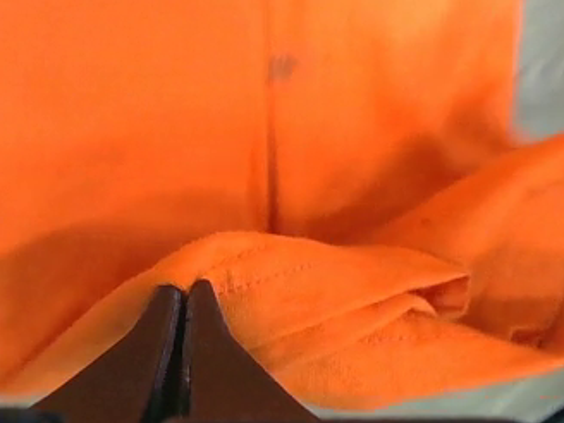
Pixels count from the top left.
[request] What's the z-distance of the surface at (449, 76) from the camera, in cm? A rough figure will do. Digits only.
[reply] 25
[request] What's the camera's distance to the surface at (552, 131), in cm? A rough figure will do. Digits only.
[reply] 31
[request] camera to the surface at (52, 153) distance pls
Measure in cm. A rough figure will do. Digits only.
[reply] 18
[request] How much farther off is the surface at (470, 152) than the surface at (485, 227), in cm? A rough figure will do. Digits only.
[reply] 7
